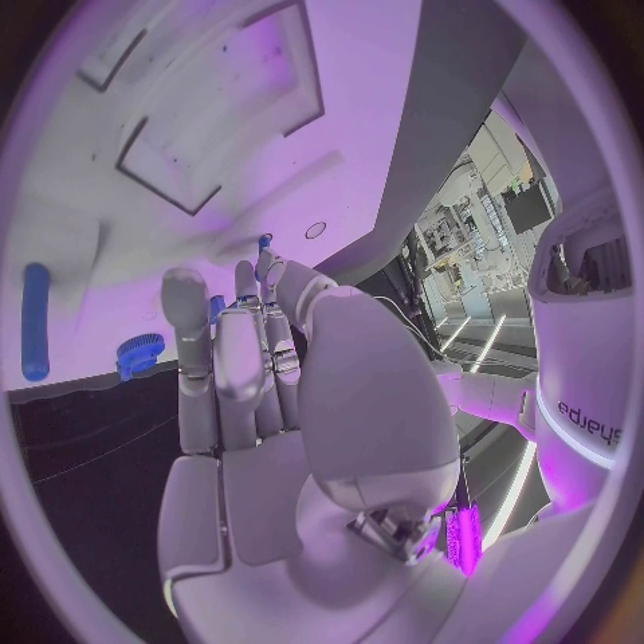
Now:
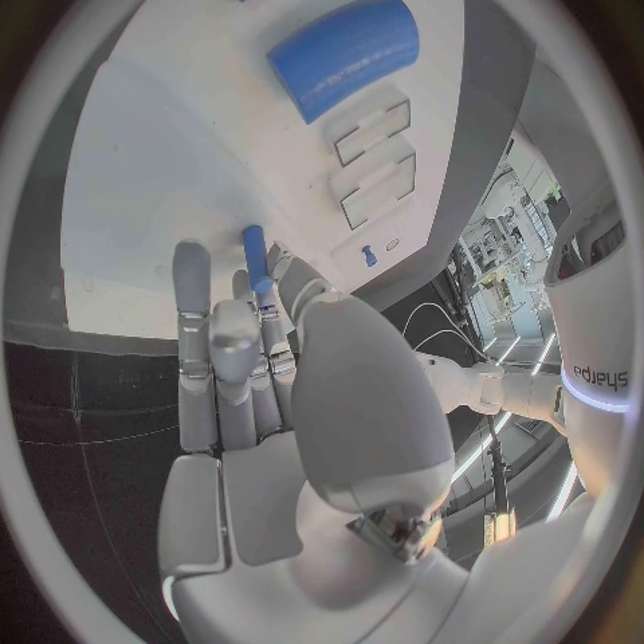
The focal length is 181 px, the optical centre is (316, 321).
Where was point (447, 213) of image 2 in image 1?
[404, 189]
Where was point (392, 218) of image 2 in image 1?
[309, 187]
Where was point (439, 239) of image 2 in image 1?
[392, 223]
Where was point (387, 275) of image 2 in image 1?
[323, 269]
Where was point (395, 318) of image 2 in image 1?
hidden
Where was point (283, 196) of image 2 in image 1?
[66, 193]
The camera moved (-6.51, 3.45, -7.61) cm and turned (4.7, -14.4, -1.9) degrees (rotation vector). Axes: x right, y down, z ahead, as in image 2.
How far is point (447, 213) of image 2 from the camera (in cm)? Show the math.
Same point in image 1: (404, 189)
Lens distortion: too large to triangulate
Depth by eye ≈ 23.7 cm
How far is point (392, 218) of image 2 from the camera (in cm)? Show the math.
Same point in image 1: (309, 187)
Lens distortion: too large to triangulate
Depth by eye ≈ 19.2 cm
